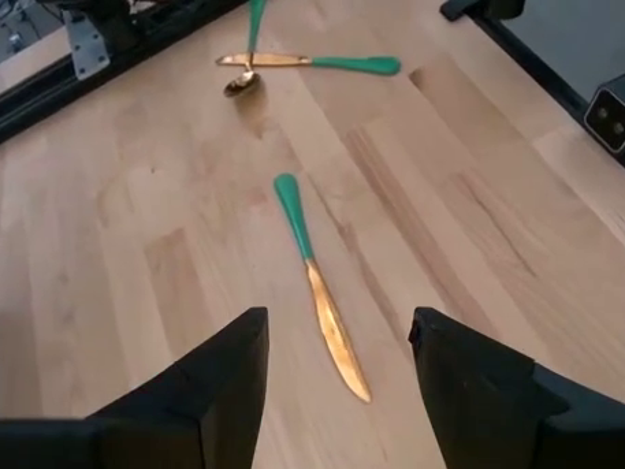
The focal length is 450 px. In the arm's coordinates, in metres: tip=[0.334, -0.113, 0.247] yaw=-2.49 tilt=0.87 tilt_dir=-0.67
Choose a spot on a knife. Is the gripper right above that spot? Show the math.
Knife: at (335, 335)
Spot straight below the gripper: (416, 431)
Offset right in the image ≈ -0.057 m
Offset up in the image ≈ 0.074 m
Image right, in the arm's axes = (cos(yaw), sin(yaw)) = (cos(-2.49), sin(-2.49)) = (-0.795, -0.606)
Image up, in the arm's axes = (-sin(yaw), cos(yaw)) = (0.606, -0.795)
Move = offset right × image right + offset up × image up = -0.057 × (-0.795, -0.606) + 0.074 × (0.606, -0.795) = (0.090, -0.024) m
Target = tip + move = (0.334, -0.113) + (0.090, -0.024) = (0.424, -0.137) m
Length of the move = √(0.090² + (-0.024)²) = 0.093 m
Lined up (within 0.02 m)? 0.093 ≥ 0.02, so no
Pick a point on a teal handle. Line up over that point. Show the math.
Teal handle: at (283, 183)
Spot straight below the gripper: (416, 431)
Offset right in the image ≈ -0.103 m
Offset up in the image ≈ 0.228 m
Image right, in the arm's axes = (cos(yaw), sin(yaw)) = (cos(-2.49), sin(-2.49)) = (-0.795, -0.606)
Image up, in the arm's axes = (-sin(yaw), cos(yaw)) = (0.606, -0.795)
Move = offset right × image right + offset up × image up = -0.103 × (-0.795, -0.606) + 0.228 × (0.606, -0.795) = (0.220, -0.119) m
Target = tip + move = (0.334, -0.113) + (0.220, -0.119) = (0.554, -0.232) m
Length of the move = √(0.220² + (-0.119)²) = 0.250 m
Lined up already (within 0.02 m)? 0.250 ≥ 0.02, so no
